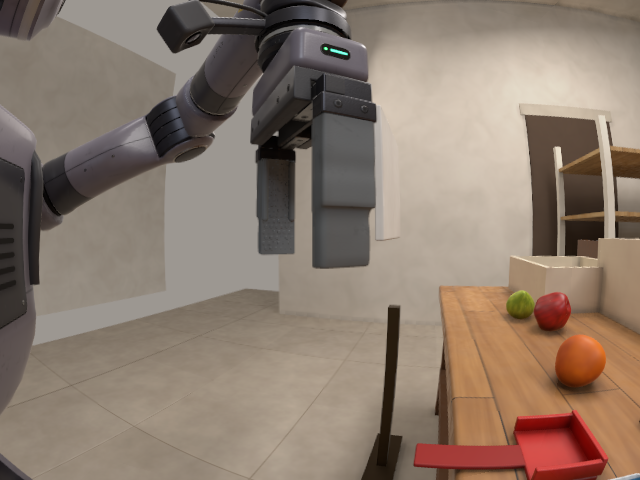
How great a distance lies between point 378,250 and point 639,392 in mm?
3015

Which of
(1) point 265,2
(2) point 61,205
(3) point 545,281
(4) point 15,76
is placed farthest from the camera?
(4) point 15,76

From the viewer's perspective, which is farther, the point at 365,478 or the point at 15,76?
the point at 15,76

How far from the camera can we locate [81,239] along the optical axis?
11.074ft

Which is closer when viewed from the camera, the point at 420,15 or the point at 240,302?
the point at 420,15

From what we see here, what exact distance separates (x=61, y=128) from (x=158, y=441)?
3.840 meters

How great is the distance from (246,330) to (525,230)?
9.800 feet

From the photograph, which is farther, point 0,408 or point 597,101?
point 597,101

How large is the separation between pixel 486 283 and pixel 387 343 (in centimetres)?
239.2

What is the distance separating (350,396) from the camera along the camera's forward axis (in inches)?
68.90

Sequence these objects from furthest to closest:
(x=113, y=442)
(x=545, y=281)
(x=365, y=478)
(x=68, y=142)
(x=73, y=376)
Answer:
(x=68, y=142) > (x=73, y=376) > (x=113, y=442) > (x=365, y=478) > (x=545, y=281)

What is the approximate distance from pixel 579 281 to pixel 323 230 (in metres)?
1.132

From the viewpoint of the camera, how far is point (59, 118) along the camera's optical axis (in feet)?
9.458

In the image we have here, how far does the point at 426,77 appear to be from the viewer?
3.079 metres

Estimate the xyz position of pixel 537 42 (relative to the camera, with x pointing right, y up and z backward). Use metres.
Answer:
(2.492, 2.263, -2.596)

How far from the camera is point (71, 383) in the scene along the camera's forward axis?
1505mm

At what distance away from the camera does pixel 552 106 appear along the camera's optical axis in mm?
2599

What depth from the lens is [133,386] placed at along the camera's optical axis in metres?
1.658

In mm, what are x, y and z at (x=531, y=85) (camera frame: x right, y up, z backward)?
(2296, 1677, -2681)

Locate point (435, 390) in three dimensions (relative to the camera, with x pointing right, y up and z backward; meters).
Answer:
(0.714, -0.930, -1.750)

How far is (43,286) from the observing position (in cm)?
281.0

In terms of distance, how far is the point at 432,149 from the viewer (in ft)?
10.176

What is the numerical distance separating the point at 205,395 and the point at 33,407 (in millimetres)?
1090
